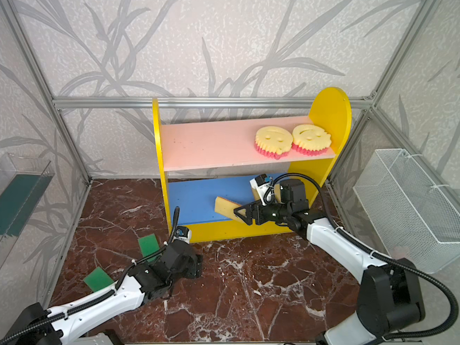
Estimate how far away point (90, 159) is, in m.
1.192
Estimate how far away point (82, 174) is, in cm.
123.0
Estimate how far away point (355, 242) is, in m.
0.529
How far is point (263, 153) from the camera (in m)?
0.722
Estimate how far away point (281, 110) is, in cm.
102.4
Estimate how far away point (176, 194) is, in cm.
99.2
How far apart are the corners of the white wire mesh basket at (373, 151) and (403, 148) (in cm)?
9.7
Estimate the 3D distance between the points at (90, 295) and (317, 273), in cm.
78.0
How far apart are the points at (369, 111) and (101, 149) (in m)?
1.108
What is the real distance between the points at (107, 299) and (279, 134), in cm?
60.5
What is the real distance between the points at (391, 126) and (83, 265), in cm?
120.0
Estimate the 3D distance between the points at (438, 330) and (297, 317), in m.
0.438
